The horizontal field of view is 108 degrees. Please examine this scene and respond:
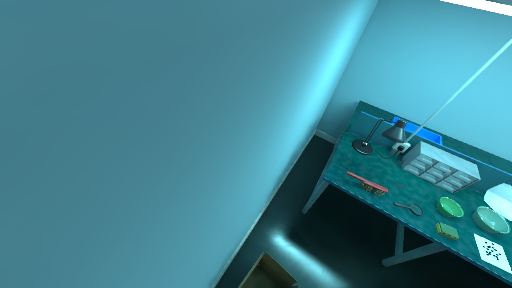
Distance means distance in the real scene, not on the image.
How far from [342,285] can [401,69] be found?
2.005m

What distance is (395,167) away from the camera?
4.828 ft

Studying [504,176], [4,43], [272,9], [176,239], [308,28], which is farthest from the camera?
[504,176]

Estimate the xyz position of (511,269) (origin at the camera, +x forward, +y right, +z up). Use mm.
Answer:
(1052, 1444, -709)

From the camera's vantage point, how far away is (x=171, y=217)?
14.45 inches

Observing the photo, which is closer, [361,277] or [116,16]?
[116,16]

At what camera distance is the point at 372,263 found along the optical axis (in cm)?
167.6

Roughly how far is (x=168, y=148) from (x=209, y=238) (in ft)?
1.760

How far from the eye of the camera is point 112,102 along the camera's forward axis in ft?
0.562

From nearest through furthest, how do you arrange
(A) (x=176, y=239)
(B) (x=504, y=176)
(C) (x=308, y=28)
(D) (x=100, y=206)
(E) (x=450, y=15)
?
1. (D) (x=100, y=206)
2. (A) (x=176, y=239)
3. (C) (x=308, y=28)
4. (B) (x=504, y=176)
5. (E) (x=450, y=15)

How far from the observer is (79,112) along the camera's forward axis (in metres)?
0.153

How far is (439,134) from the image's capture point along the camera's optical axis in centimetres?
183.7

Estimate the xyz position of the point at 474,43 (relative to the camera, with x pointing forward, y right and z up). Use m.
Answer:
(1.435, 1.684, 0.775)

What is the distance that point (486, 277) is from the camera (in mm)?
1710

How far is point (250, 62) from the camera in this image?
339 millimetres

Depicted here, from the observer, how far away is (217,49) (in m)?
0.252

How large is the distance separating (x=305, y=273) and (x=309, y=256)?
139 millimetres

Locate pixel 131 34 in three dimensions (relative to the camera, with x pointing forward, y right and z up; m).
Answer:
(0.158, -0.106, 0.093)

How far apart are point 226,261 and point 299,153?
142.7cm

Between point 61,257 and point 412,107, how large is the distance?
252.6 centimetres

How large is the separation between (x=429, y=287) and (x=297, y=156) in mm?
1615

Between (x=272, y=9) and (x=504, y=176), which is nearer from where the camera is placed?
(x=272, y=9)

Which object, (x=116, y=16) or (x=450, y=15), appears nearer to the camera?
(x=116, y=16)
